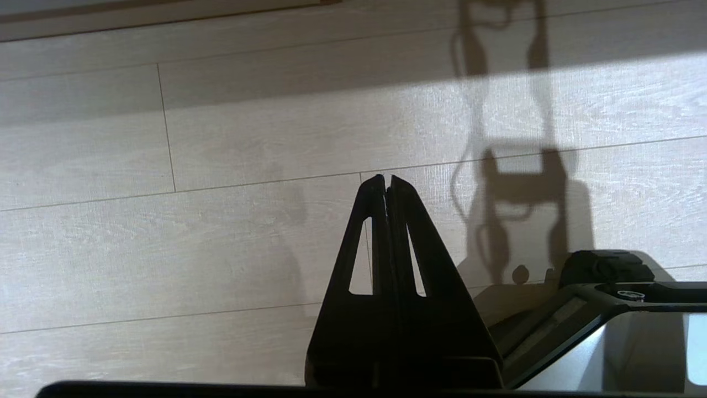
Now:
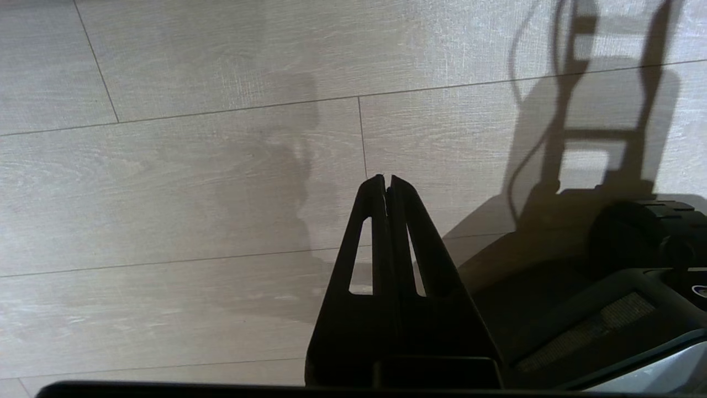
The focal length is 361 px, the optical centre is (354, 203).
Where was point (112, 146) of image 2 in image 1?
[166, 211]
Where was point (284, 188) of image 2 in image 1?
[299, 246]
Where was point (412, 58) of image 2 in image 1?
[399, 145]
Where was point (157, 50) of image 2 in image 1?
[214, 139]
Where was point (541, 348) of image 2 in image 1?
[512, 352]
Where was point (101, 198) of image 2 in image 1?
[147, 254]
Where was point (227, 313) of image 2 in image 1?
[238, 369]
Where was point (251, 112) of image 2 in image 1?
[278, 184]
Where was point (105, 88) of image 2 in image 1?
[170, 166]
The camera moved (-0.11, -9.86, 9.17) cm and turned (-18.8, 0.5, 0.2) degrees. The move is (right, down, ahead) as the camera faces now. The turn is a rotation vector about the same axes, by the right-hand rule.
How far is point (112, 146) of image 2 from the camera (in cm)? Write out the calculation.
In image 1: (166, 211)
Lens distortion: small
With the camera's turn undone = (166, 211) rotated by (18.8, -0.5, -0.2) degrees = (153, 89)
Parallax in y = 89 − 146 = -57 px
Pixels from centre = 89 − 203 = -114 px
Depth = (focal length × move down − pixels from centre × move ahead) ÷ parallax = (361 × (-9.86) − (-114) × 9.17) ÷ (-57) = (-3559.46 − (-1045.38)) ÷ (-57) = -2514.08 ÷ (-57) = 44.1 cm
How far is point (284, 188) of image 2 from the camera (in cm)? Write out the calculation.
In image 1: (299, 246)
Lens distortion: small
With the camera's turn undone = (299, 246) rotated by (18.8, -0.5, -0.2) degrees = (295, 126)
Parallax in y = 126 − 188 = -62 px
Pixels from centre = 126 − 203 = -77 px
Depth = (focal length × move down − pixels from centre × move ahead) ÷ parallax = (361 × (-9.86) − (-77) × 9.17) ÷ (-62) = (-3559.46 − (-706.09)) ÷ (-62) = -2853.37 ÷ (-62) = 46.0 cm
